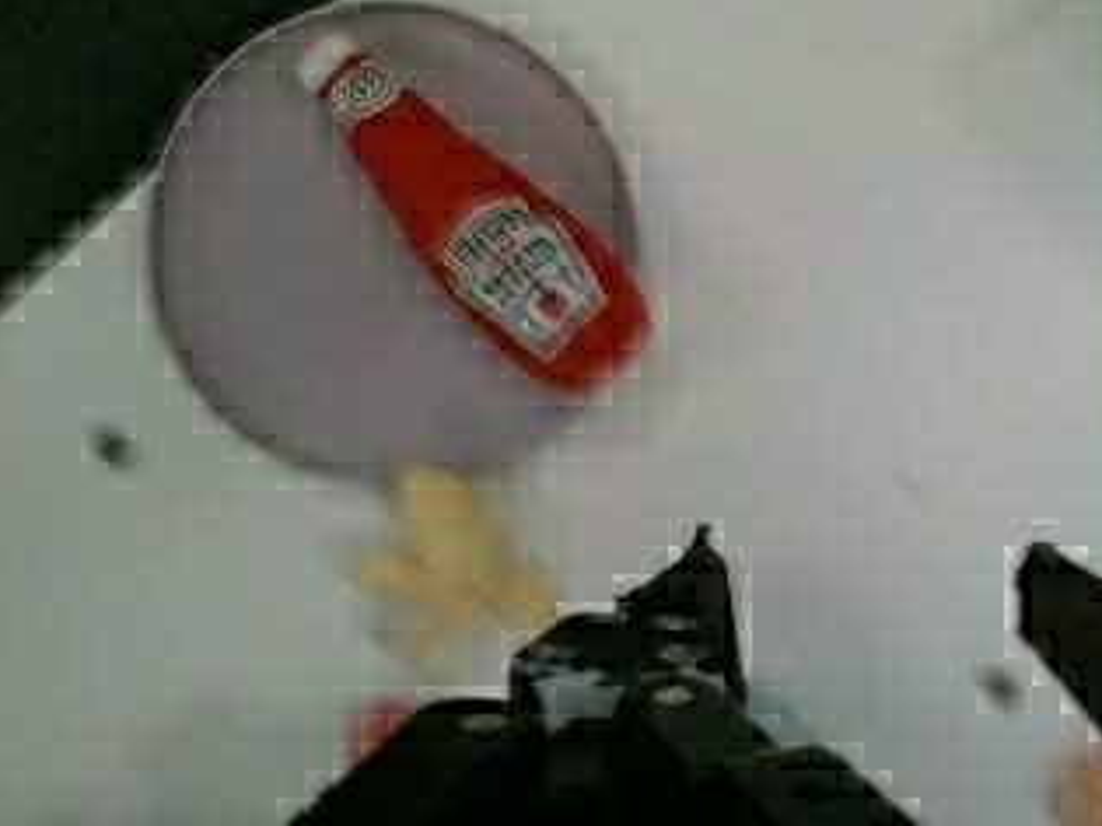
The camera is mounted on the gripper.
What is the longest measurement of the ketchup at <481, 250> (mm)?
224 millimetres
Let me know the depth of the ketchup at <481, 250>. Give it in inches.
20.3 inches
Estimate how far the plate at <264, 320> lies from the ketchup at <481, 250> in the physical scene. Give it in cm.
12.2 centimetres
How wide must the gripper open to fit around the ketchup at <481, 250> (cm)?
5.9 centimetres
